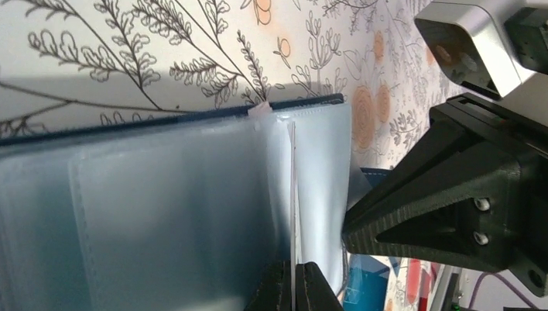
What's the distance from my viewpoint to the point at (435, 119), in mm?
185 millimetres
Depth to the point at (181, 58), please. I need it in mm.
92 millimetres
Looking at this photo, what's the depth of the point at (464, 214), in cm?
15.7 centimetres
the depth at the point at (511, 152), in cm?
13.5 centimetres
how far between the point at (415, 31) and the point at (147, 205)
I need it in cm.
30.7 centimetres
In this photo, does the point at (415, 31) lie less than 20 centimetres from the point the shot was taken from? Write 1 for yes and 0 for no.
0
